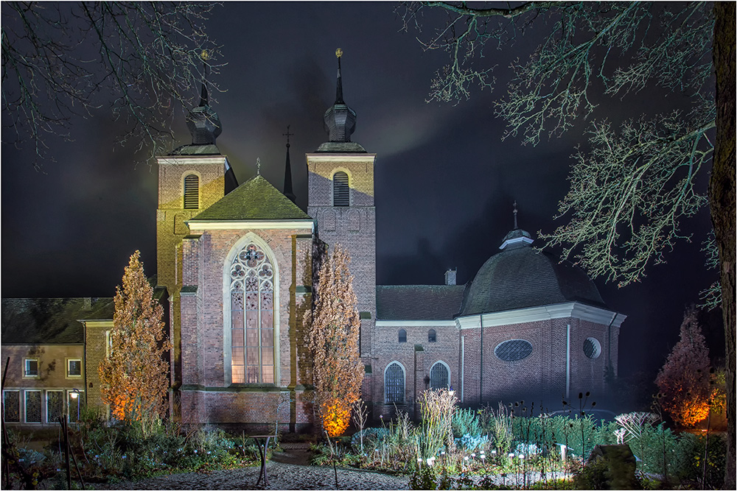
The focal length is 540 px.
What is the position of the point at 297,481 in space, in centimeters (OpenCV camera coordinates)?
(-153, 507, 1166)

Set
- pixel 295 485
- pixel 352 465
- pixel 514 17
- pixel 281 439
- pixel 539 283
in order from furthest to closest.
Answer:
1. pixel 539 283
2. pixel 281 439
3. pixel 352 465
4. pixel 295 485
5. pixel 514 17

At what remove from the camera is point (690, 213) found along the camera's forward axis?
34.2 ft

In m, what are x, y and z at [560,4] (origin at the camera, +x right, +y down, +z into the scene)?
(2.98, -3.74, 8.42)

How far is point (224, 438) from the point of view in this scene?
53.0 feet

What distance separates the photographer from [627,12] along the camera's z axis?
26.9 ft

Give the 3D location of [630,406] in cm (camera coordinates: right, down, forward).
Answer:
(1101, 678, 2280)

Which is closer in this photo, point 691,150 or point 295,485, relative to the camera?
point 691,150

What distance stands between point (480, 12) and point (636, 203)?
15.0ft

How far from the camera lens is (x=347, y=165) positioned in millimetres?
25953

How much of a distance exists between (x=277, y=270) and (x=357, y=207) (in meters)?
6.36

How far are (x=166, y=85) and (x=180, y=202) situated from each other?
1930cm

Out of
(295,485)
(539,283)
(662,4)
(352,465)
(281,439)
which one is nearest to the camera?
(662,4)

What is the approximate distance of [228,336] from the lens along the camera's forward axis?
20.4 metres

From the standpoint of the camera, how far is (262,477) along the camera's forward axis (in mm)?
11641

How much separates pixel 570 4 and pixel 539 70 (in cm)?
104

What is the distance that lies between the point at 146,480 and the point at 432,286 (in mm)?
19468

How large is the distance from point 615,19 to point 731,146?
313 cm

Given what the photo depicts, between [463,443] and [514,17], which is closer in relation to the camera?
[514,17]

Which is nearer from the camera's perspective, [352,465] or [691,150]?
[691,150]

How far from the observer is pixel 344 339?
770 inches

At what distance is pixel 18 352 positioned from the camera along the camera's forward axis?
25.8 metres

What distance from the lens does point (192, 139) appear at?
2673 centimetres
